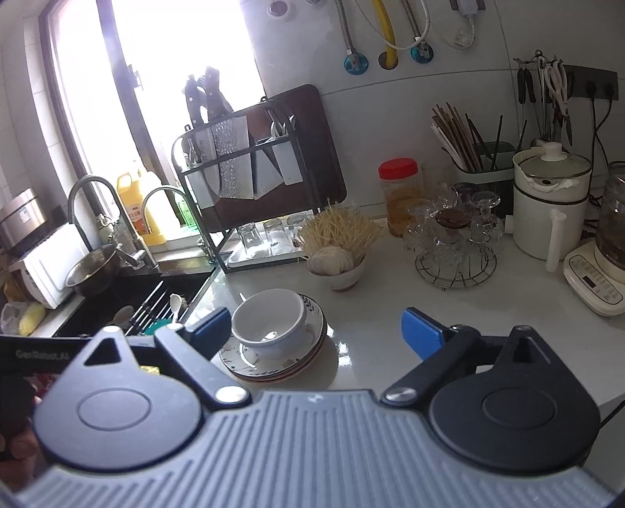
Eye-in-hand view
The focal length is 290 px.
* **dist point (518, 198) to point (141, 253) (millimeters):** 1077
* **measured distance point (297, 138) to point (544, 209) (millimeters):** 499
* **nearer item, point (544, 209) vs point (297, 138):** point (544, 209)
